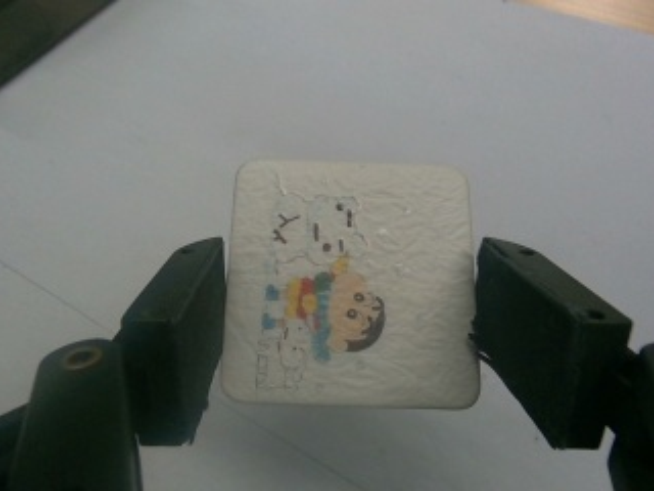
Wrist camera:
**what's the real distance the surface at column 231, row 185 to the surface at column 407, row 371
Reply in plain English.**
Straight line: 14.7 cm.

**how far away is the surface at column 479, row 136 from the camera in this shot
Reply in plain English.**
Close to 22.6 cm.

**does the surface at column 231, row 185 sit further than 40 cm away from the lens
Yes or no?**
no

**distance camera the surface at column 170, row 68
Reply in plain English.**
The camera is 25.7 cm from the surface at column 170, row 68.

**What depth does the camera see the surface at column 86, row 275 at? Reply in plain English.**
Roughly 18.8 cm from the viewpoint.

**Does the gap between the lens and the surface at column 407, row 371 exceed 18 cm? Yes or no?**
no

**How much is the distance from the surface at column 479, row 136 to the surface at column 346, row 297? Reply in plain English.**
~16.6 cm

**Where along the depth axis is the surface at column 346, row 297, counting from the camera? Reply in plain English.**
9.3 cm.

